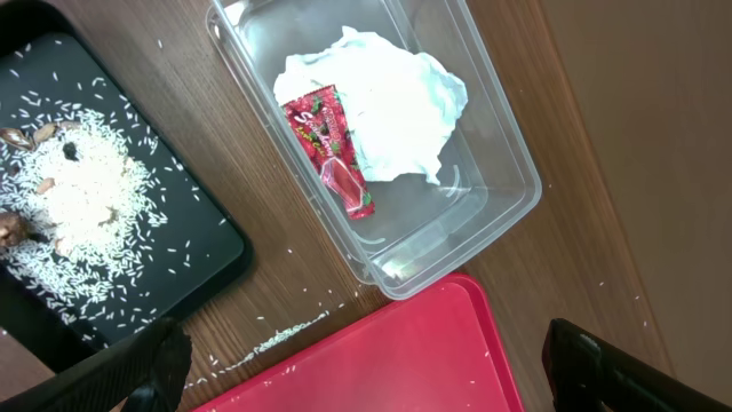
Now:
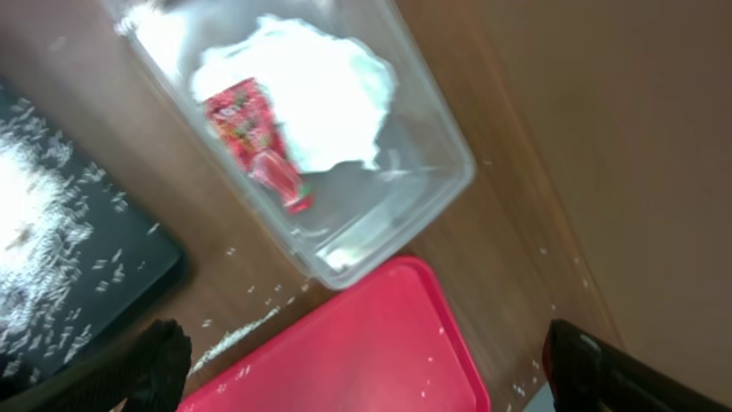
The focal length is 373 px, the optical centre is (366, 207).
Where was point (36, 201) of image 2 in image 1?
[127, 184]
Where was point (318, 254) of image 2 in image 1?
[373, 262]
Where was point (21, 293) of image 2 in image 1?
[105, 266]
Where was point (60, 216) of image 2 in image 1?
[145, 200]
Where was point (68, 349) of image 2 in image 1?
[137, 325]
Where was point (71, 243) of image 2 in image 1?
[151, 225]
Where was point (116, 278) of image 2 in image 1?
[186, 263]
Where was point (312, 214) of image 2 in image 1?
[372, 222]
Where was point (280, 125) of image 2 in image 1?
[351, 132]
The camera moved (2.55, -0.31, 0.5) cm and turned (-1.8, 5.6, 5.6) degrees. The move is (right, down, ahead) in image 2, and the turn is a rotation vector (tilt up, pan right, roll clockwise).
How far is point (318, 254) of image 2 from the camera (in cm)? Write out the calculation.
In image 1: (373, 262)
Lens distortion: small
Without the rotation = (373, 262) rotated by (1.8, -5.6, -5.6) degrees = (341, 251)
Parallax in x = 341 - 318 = 23 px
Pixels from centre = 341 - 366 = -25 px
Depth = (focal length × move right - pixels from centre × move ahead) / parallax = (373 × 2.55 - (-25) × 0.5) / 23 = (951.15 - (-12.5)) / 23 = 963.65 / 23 = 41.9 cm
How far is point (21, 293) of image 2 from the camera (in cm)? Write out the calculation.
In image 1: (105, 266)
Lens distortion: small
Without the rotation = (105, 266) rotated by (1.8, -5.6, -5.6) degrees = (56, 287)
Parallax in x = 56 - 21 = 35 px
Pixels from centre = 56 - 366 = -310 px
Depth = (focal length × move right - pixels from centre × move ahead) / parallax = (373 × 2.55 - (-310) × 0.5) / 35 = (951.15 - (-155)) / 35 = 1106.15 / 35 = 31.6 cm
